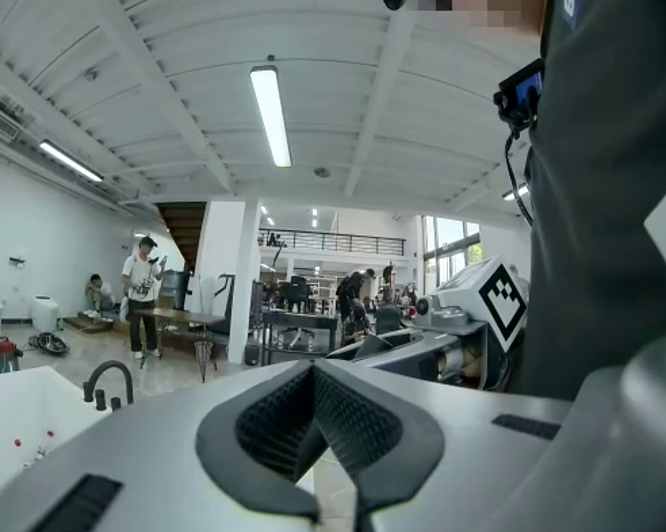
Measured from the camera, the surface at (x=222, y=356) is 2.994 metres away.
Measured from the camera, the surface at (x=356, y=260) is 5.941 metres away.
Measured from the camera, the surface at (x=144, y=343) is 2.139 metres away.
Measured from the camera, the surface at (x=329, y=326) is 2.743 metres away.
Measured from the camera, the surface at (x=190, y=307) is 3.578 metres away.
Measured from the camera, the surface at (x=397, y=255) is 6.148 metres away.
